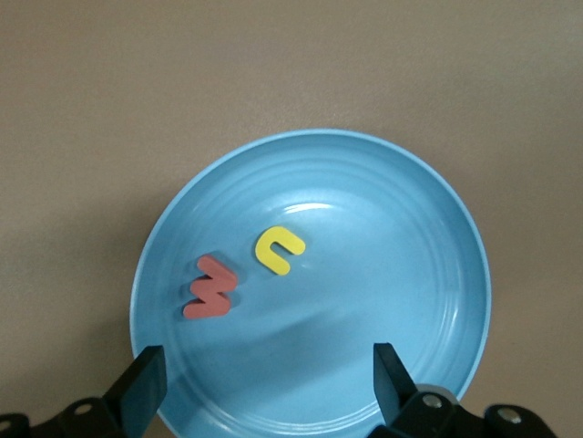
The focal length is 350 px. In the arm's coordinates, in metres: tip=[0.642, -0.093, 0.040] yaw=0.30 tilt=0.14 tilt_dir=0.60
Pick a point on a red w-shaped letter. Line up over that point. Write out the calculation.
Red w-shaped letter: at (219, 280)
Spot straight below the gripper: (264, 318)
Error right in the image ≈ -0.025 m
Error up in the image ≈ 0.024 m
Image right, in the arm's axes = (cos(yaw), sin(yaw)) = (cos(0.30), sin(0.30)) = (0.955, 0.296)
Image up, in the arm's axes = (-sin(yaw), cos(yaw)) = (-0.296, 0.955)
Move = error right · image right + error up · image up = -0.025 · (0.955, 0.296) + 0.024 · (-0.296, 0.955) = (-0.031, 0.016) m
New position = tip + move = (0.642, -0.093) + (-0.031, 0.016) = (0.611, -0.077) m
Distance to move = √((-0.031)² + 0.016²) = 0.035 m
Lined up before the move (within 0.02 m)? 0.035 ≥ 0.02, so no
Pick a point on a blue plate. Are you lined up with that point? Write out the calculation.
Blue plate: at (392, 268)
Spot straight below the gripper: (264, 318)
Error right in the image ≈ 0.076 m
Error up in the image ≈ 0.027 m
Image right, in the arm's axes = (cos(yaw), sin(yaw)) = (cos(0.30), sin(0.30)) = (0.955, 0.296)
Image up, in the arm's axes = (-sin(yaw), cos(yaw)) = (-0.296, 0.955)
Move = error right · image right + error up · image up = 0.076 · (0.955, 0.296) + 0.027 · (-0.296, 0.955) = (0.065, 0.048) m
New position = tip + move = (0.642, -0.093) + (0.065, 0.048) = (0.707, -0.045) m
Distance to move = √(0.065² + 0.048²) = 0.081 m
Lined up (within 0.02 m)? 0.081 ≥ 0.02, so no
